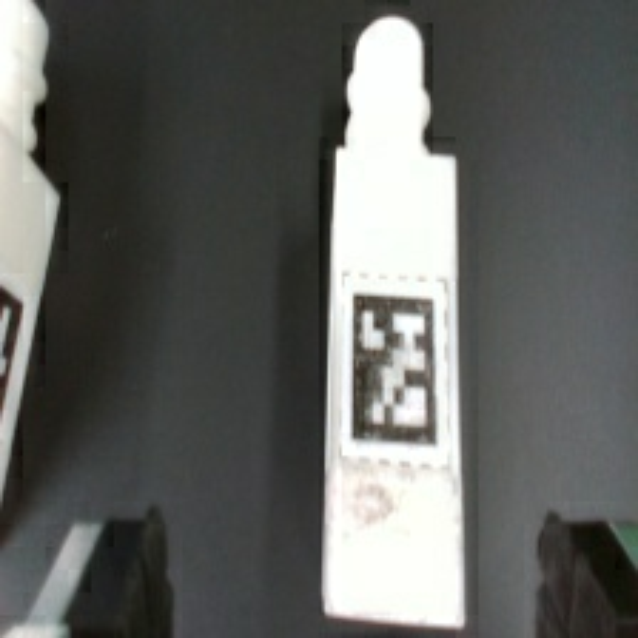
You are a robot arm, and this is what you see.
how far is point 448,534 from point 425,160 in real life
(Unit: cm) Number only.
5.3
Tell me if point 49,115 is farther away than point 425,160.
Yes
How far away from the viewer does point 448,534 sit? (Unit: cm) Number only.
10.3
